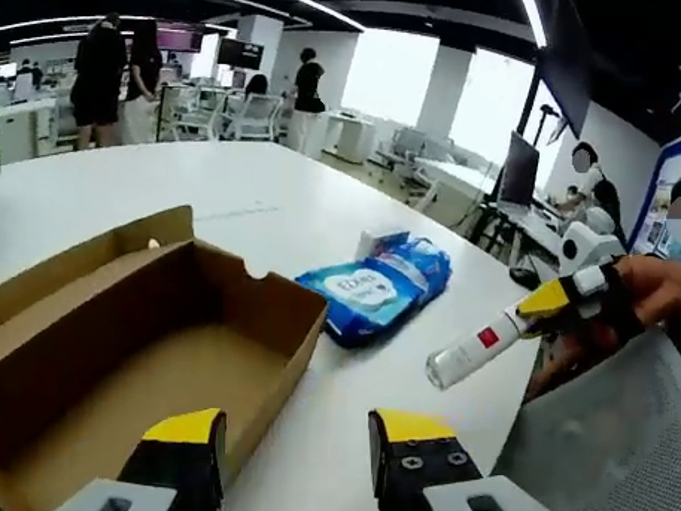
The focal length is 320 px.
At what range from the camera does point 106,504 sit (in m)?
0.038

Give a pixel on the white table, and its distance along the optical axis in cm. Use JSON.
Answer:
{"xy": [52, 218], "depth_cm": 37.4}

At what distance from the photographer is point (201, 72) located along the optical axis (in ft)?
16.159

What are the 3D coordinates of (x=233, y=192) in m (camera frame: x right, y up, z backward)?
(-0.233, 0.140, -0.655)

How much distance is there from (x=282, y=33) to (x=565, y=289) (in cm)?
777.4

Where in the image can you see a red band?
[479, 347]

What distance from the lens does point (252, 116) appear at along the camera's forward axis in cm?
312.5

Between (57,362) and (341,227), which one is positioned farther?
(341,227)

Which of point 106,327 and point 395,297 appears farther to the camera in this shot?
point 395,297

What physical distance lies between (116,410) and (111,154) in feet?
2.762

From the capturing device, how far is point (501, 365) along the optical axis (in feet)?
1.313

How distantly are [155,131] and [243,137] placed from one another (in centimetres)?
100.6

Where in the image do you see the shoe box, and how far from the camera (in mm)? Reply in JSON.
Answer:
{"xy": [134, 353], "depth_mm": 244}

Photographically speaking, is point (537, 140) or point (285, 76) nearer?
point (537, 140)

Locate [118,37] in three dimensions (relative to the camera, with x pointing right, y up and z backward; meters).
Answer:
(-1.672, 1.806, -1.580)

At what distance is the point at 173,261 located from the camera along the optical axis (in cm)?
26.8

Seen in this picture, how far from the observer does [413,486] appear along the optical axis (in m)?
0.056

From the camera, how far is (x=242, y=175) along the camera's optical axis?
782 mm

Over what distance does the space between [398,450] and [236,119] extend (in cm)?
344.8

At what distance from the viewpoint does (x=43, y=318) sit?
0.157 m
